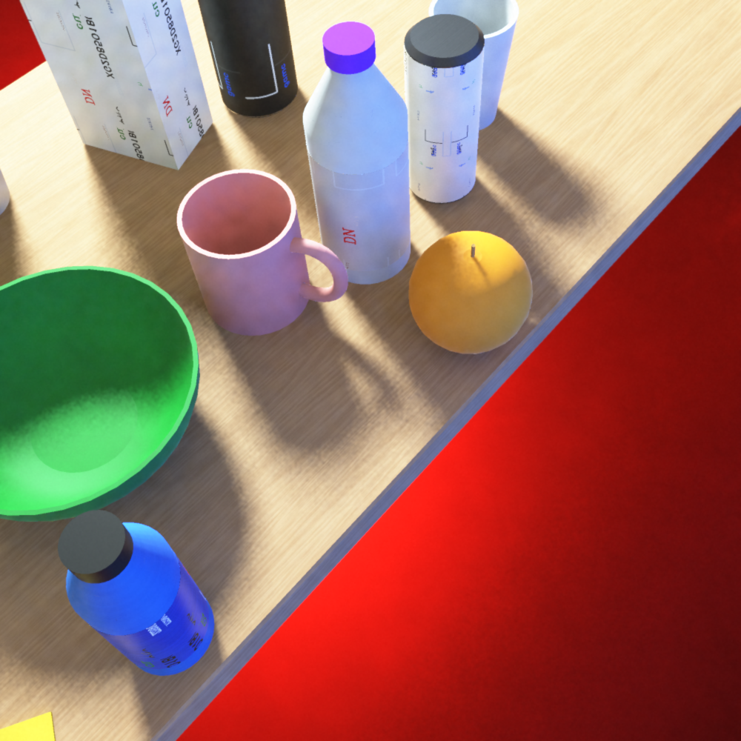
- Sanity check: how long is the mug at (261, 274) really?
A) 21.1 centimeters
B) 11.2 centimeters
C) 39.6 centimeters
- B
- Please work out how wide the mug at (261, 274) is.
A) 14.0 centimeters
B) 7.8 centimeters
- B
- Need the farther of the bowl and the bottle at (135, 592) from the camera.
A) the bottle
B) the bowl
- B
